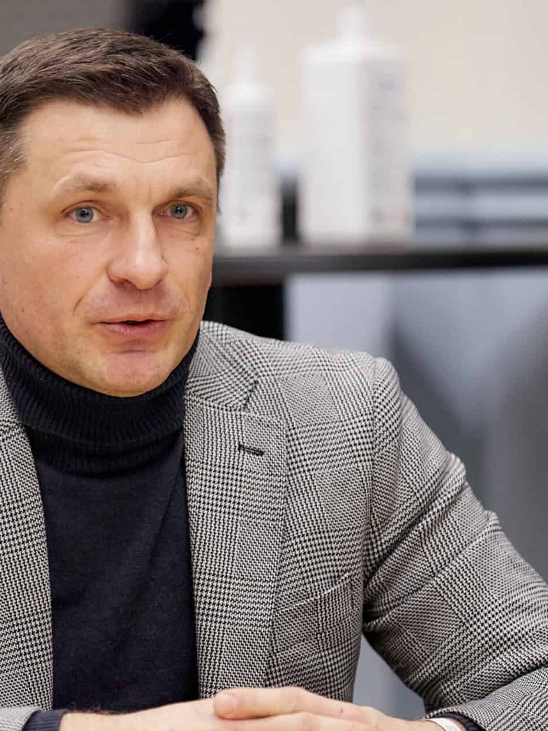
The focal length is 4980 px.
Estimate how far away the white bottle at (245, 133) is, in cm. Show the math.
Opposite edges: (248, 43), (248, 250)
Physical size ≈ 15.5 cm
Size in pixels = 250 - 43 = 207 px
Distance from the camera = focal length × physical size / size in pixels = 4980 × 15.5 / 207 = 372.9 cm
